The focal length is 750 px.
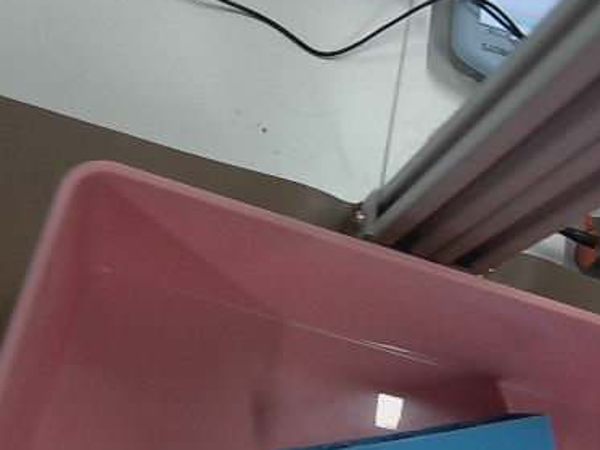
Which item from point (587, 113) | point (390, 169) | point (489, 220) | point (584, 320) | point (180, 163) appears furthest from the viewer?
point (390, 169)

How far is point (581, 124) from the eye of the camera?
23.8cm

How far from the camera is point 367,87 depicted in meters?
0.555

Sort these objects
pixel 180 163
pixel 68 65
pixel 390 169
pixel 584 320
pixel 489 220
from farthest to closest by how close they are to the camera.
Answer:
pixel 390 169 > pixel 68 65 > pixel 180 163 > pixel 489 220 > pixel 584 320

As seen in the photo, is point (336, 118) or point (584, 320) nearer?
point (584, 320)

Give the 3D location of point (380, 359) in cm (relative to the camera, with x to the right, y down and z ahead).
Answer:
(4.0, 6.6, 37.1)

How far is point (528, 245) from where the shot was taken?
13.16 inches

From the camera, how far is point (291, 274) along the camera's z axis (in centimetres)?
31.1

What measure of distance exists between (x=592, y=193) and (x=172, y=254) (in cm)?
17.0

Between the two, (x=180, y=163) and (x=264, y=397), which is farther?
(x=180, y=163)

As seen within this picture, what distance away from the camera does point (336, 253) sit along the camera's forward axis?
0.283 meters

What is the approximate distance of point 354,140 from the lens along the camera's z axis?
53.6 cm

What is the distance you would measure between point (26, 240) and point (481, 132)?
0.210 metres

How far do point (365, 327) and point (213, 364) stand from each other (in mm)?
72

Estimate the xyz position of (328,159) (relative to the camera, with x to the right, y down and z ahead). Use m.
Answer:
(0.020, -0.046, 0.525)

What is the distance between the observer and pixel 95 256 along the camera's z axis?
33.0cm

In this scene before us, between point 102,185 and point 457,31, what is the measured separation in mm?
370

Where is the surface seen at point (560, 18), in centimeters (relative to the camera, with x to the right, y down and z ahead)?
(8.1, -6.4, 22.5)

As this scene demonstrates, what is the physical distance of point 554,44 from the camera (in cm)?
22.5

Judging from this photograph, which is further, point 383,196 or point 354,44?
point 354,44

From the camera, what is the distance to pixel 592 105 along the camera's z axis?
0.231 metres

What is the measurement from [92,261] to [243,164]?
0.627 feet

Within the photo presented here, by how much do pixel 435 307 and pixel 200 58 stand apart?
0.291m
